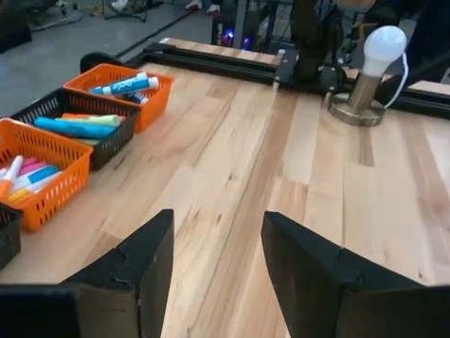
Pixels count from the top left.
| lateral correction for the blue marker seen at [81, 130] | left |
| forward distance from the gripper tips along the approach axis to the blue marker seen at [81, 130] | 320mm |
